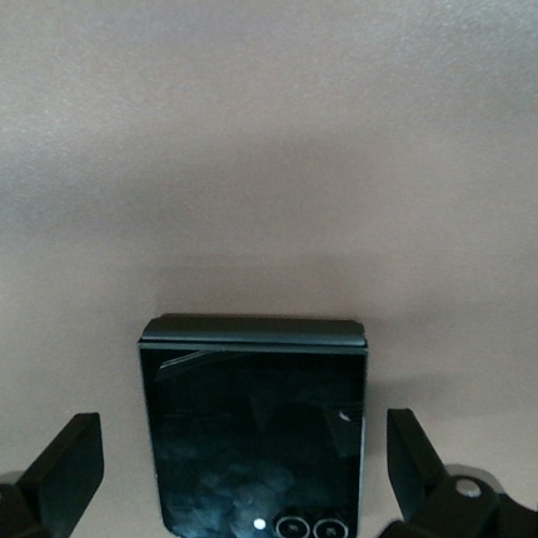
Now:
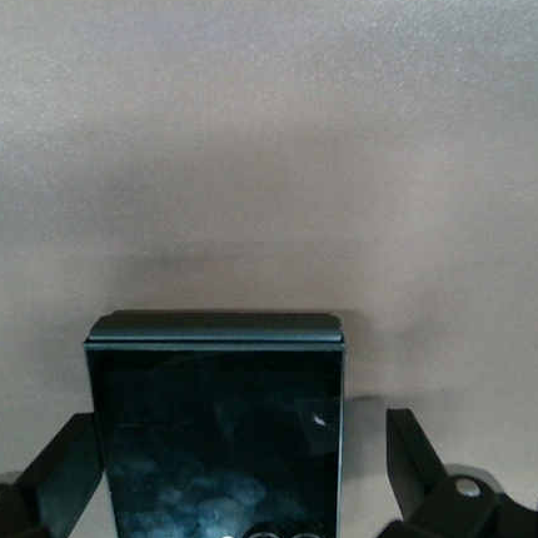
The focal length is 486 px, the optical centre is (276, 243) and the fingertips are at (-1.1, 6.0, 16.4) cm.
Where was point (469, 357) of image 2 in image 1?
[480, 351]
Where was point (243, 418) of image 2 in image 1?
[276, 413]
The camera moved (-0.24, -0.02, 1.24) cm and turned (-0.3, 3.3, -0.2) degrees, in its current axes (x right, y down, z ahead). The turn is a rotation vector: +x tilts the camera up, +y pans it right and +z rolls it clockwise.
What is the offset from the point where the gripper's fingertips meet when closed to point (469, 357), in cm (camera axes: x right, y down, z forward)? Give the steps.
Same point in image 1: (480, 351)
Lens distortion: small
Corrected for the turn = (480, 351) rotated by (0.3, -3.3, 0.2) degrees = (447, 347)
Parallax in x = 447 − 469 = -22 px
Pixels from centre = 447 − 276 = 171 px
Depth = (focal length × move right − pixels from centre × move ahead) / parallax = (486 × (-0.24) − 171 × 1.24) / (-22) = (-116.64 − 212.04) / (-22) = -328.68 / (-22) = 14.9 cm
Right of the camera = (x − centre x) × depth / focal length = (469 − 276) × 14.9 / 486 = 5.9 cm
Down from the camera = (y − centre y) × depth / focal length = (357 − 243) × 14.9 / 486 = 3.5 cm
From the fingertips = (right, down, depth) − fingertips = (5.9, 3.5, 14.9) − (-1.1, 6.0, 16.4) = (7.0, -2.5, -1.5) cm
Would the fingertips close on that exact spot? no
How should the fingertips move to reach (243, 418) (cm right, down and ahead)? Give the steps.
Same point in image 1: (276, 413)
Lens distortion: small
Corrected for the turn = (276, 413) rotated by (0.3, -3.3, 0.2) degrees = (247, 410)
Parallax in y = 410 − 418 = -8 px, too small to triangulate
Depth by eye ≈ 13.0 cm
Right of the camera = (x − centre x) × depth / focal length = (243 − 276) × 13.0 / 486 = -0.9 cm
Down from the camera = (y − centre y) × depth / focal length = (418 − 243) × 13.0 / 486 = 4.7 cm
From the fingertips = (right, down, depth) − fingertips = (-0.9, 4.7, 13.0) − (-1.1, 6.0, 16.4) = (0.2, -1.3, -3.4) cm
Would the fingertips close on that exact spot? maybe
